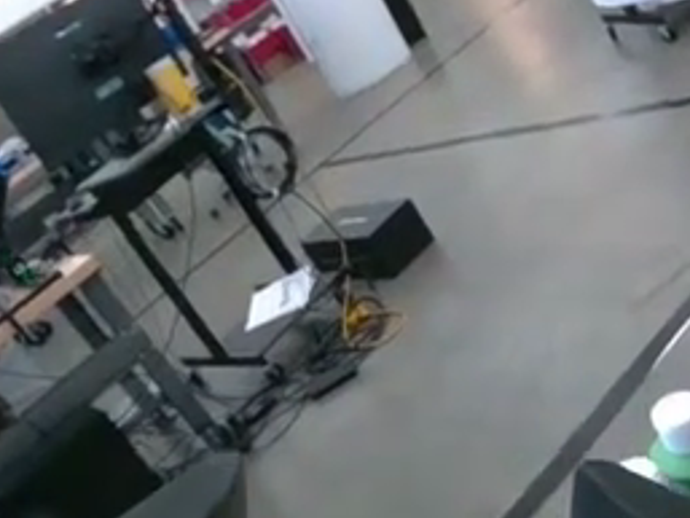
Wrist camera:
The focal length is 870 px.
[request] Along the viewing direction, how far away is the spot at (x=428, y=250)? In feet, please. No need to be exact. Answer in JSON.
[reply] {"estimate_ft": 12}
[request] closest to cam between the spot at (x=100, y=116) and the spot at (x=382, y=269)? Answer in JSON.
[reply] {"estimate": "spot at (x=100, y=116)"}
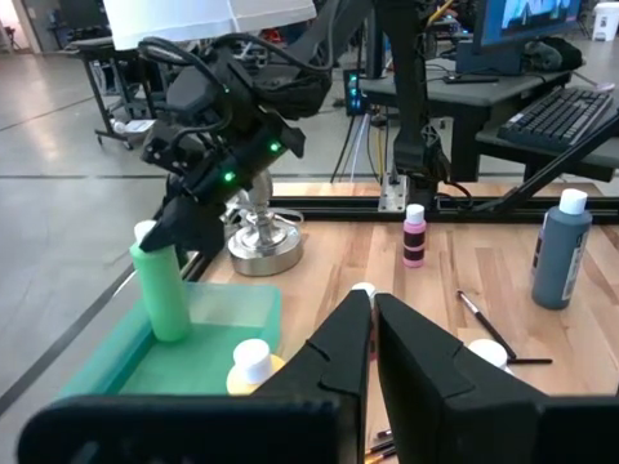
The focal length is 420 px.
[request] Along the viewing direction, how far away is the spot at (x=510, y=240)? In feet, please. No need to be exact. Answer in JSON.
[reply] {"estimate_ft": 2}
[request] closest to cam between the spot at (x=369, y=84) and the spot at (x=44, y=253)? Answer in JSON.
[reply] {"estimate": "spot at (x=369, y=84)"}
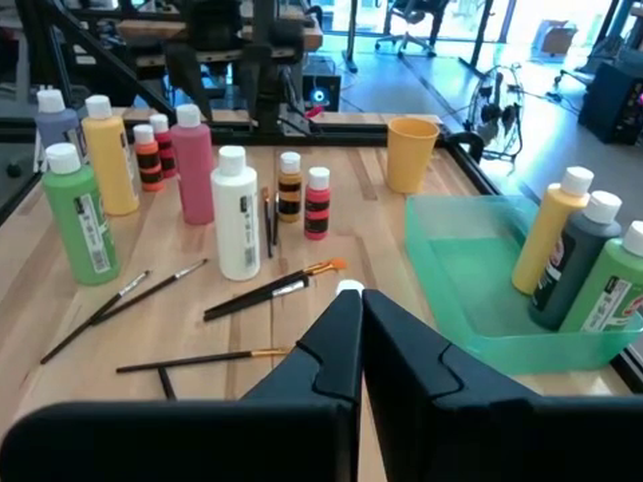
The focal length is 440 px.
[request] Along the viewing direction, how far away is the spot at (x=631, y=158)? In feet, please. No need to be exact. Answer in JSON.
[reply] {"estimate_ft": 10}
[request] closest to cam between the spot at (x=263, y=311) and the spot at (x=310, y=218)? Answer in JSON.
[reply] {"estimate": "spot at (x=263, y=311)"}
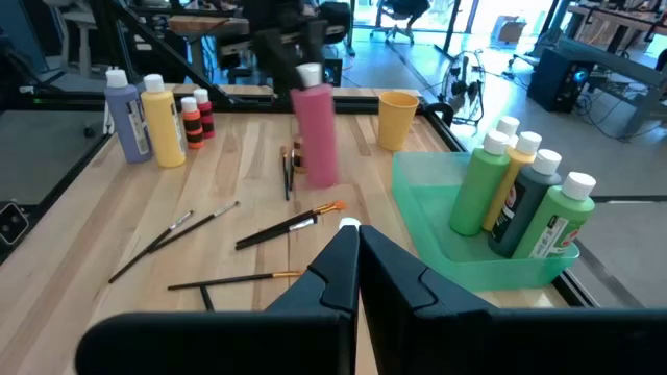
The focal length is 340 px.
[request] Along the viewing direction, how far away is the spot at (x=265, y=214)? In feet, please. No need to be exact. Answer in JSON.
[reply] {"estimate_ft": 2}
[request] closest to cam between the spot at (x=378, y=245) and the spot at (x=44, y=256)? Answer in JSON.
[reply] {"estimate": "spot at (x=378, y=245)"}
